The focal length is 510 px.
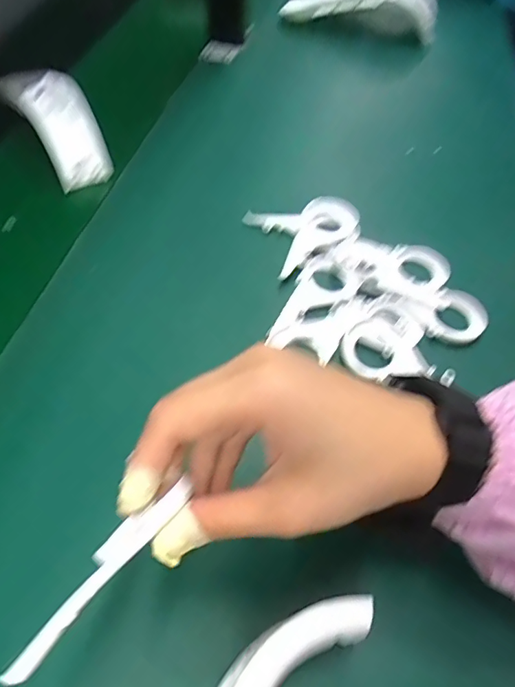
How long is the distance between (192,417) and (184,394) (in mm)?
10

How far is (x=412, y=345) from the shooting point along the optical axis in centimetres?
36.9

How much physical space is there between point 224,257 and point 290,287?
6.5 centimetres

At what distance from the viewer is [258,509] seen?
0.205 m

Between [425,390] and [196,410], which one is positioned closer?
[196,410]

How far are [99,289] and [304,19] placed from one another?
1.845 feet

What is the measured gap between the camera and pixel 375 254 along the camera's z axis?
0.429 meters

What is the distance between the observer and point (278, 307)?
0.390 m

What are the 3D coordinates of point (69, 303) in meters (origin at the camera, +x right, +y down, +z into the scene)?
(-0.138, -0.029, 0.378)

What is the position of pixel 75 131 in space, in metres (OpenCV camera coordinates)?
(-0.167, -0.195, 0.477)

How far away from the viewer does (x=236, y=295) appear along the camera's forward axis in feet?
1.306

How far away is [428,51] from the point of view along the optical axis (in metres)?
0.708

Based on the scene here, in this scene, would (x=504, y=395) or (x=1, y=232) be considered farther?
(x=1, y=232)

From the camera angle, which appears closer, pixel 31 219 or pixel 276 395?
pixel 276 395

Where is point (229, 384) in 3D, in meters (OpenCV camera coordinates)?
(-0.011, 0.016, 0.201)

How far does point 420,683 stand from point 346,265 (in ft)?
0.953

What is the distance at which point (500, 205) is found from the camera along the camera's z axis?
63.1 centimetres

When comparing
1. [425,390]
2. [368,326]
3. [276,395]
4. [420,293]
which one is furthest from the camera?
[420,293]

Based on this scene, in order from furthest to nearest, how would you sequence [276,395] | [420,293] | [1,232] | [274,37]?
[274,37]
[1,232]
[420,293]
[276,395]

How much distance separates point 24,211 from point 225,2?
39.3 cm

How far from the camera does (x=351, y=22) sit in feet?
2.436

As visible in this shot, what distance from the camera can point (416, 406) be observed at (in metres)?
0.229

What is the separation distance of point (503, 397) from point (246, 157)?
0.579 m
